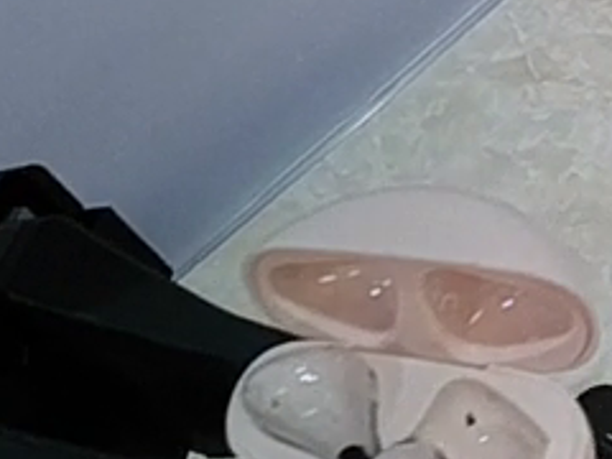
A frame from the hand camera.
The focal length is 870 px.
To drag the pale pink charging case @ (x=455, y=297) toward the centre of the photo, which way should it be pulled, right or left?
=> Left.
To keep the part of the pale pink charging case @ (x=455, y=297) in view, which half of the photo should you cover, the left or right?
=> Left.
